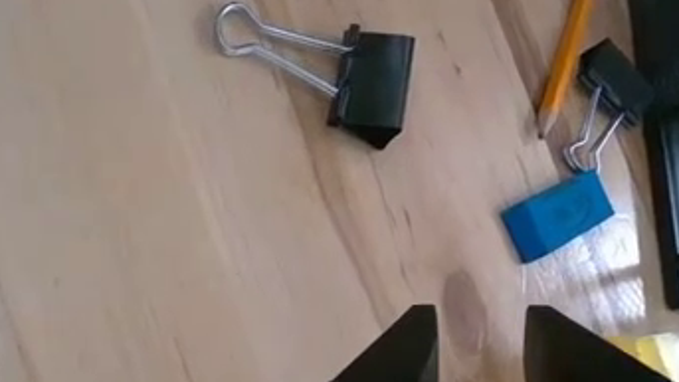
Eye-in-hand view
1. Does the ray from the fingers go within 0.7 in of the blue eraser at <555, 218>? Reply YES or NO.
NO.
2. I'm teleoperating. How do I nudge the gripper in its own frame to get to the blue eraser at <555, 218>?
1.2 in right / 0.8 in down / 4.4 in forward.
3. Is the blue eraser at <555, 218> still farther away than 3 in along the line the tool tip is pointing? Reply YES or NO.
YES.
